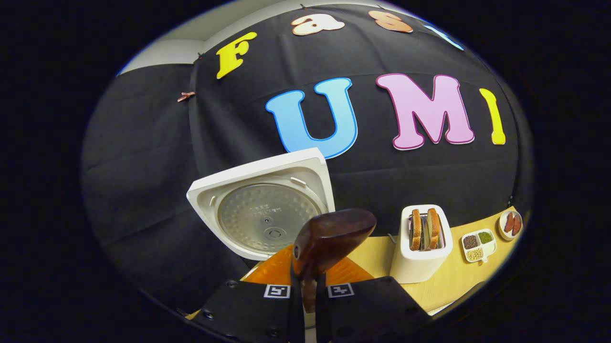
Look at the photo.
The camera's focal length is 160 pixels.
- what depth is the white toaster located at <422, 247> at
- It's about 0.221 m away.
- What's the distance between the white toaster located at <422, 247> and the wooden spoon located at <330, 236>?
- About 0.326 m.
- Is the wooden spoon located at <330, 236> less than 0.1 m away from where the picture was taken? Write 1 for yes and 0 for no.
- 1
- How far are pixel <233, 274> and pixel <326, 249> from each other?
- Somewhere around 1.293 m.
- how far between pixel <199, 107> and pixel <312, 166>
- Estimated: 0.886 m.
